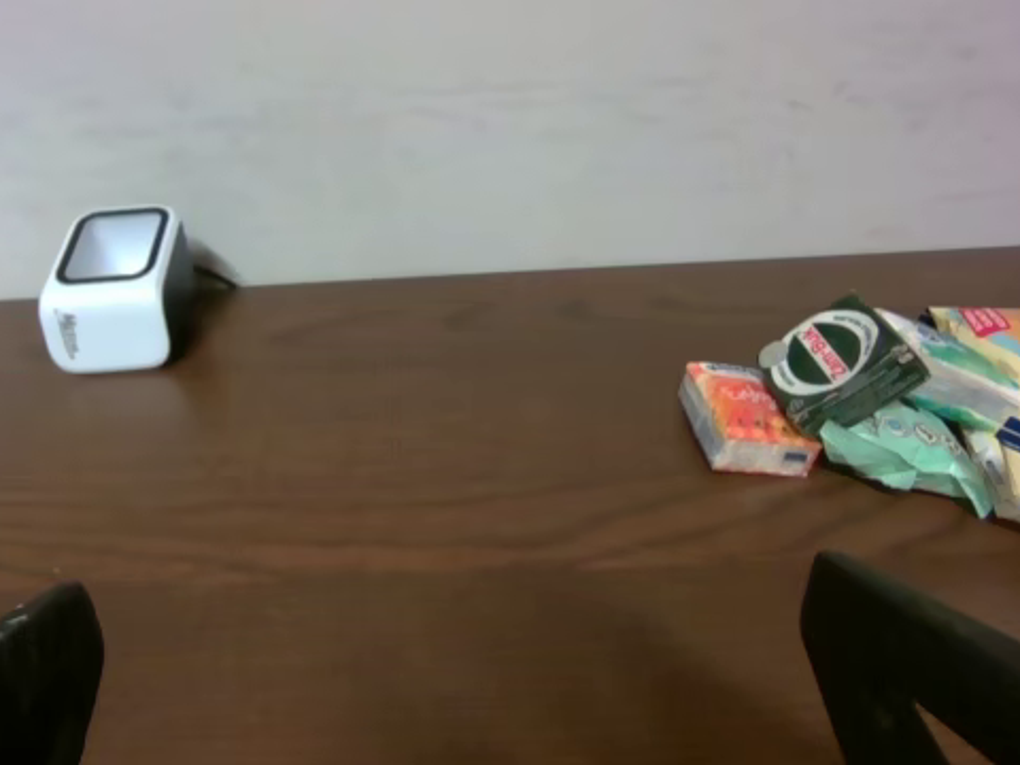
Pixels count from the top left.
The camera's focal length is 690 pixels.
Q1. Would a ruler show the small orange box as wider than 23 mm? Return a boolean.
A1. True

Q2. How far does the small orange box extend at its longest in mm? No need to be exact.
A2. 80 mm.

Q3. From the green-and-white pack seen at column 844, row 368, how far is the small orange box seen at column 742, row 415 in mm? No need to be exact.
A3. 53 mm.

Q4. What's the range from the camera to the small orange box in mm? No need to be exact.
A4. 363 mm.

